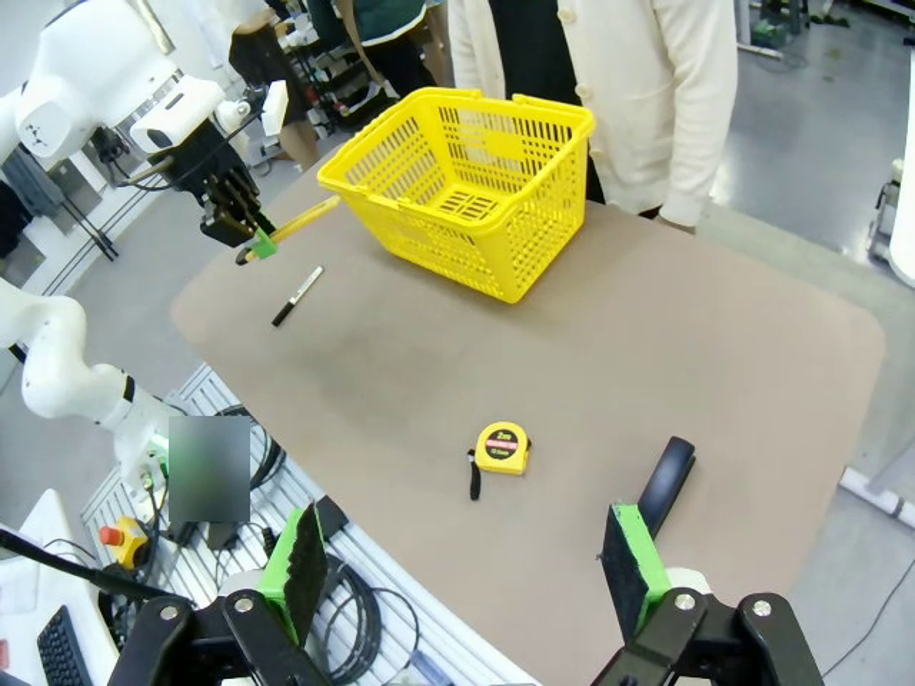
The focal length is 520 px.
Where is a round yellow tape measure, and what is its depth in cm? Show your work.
Location: (503, 443)
Opposite edges: (472, 468), (527, 437)
Size in the image = √((527 - 472)² + (468 - 437)²) = 63 px
True size ≈ 7.4 cm
Distance from the camera = focal length × true size / size in the image = 520 × 7.4 / 63 = 61.1 cm
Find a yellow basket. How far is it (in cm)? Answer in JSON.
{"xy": [465, 182], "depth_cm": 89.2}
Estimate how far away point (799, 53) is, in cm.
238.7
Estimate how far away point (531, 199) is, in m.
0.592
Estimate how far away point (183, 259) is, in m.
2.916
